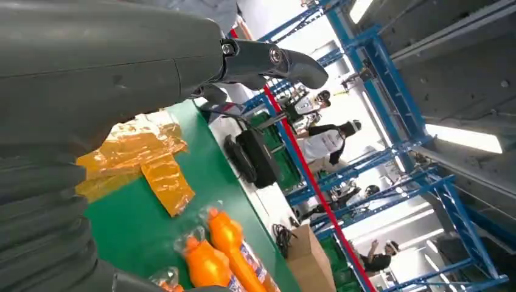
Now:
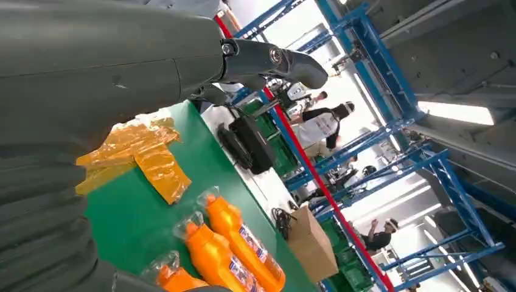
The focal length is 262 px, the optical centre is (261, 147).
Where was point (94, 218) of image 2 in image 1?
[97, 228]
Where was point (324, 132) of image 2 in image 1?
[328, 149]
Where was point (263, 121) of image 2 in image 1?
[269, 134]
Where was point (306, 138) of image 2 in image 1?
[310, 153]
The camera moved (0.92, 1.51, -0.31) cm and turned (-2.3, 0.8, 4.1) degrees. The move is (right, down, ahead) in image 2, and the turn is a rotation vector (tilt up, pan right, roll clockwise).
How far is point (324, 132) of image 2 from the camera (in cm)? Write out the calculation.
In image 1: (328, 149)
Lens distortion: small
Without the rotation = (328, 149) rotated by (2.3, -0.8, -4.1) degrees = (324, 134)
Disparity in y = 134 − 132 = 2 px, too small to triangulate
Depth ≈ 279.3 cm
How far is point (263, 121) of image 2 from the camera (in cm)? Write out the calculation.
In image 1: (269, 134)
Lens distortion: small
Without the rotation = (269, 134) rotated by (2.3, -0.8, -4.1) degrees = (264, 123)
Disparity in y = 123 − 121 = 2 px, too small to triangulate
Depth ≈ 258.5 cm
